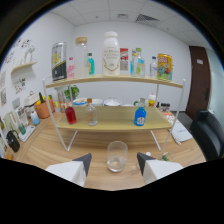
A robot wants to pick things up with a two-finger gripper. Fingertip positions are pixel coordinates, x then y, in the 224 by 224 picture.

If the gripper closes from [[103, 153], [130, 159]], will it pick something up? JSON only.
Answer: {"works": true}

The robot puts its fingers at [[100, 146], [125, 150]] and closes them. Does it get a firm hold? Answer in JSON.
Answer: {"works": false, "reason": "blocked"}

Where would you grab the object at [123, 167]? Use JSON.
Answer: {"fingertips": [[104, 153], [130, 154]]}

